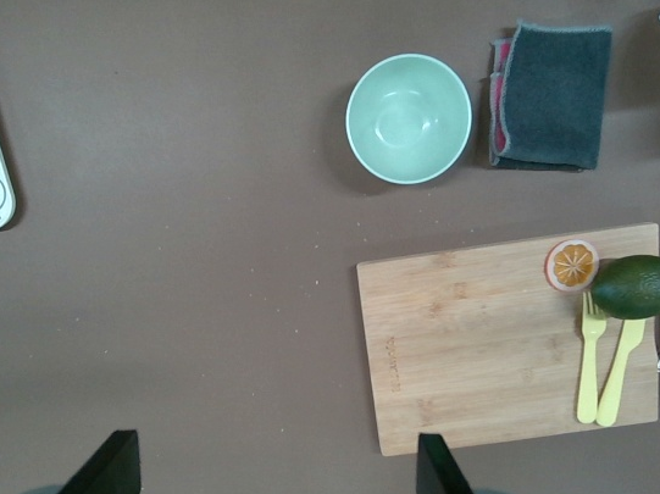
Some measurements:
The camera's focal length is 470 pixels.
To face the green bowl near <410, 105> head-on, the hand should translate 113 mm right and 193 mm up.
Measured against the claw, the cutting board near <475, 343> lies right.
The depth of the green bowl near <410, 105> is 483 mm.
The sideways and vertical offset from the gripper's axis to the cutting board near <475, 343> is 197 mm right and 63 mm down.
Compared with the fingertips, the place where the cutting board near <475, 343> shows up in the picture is higher.
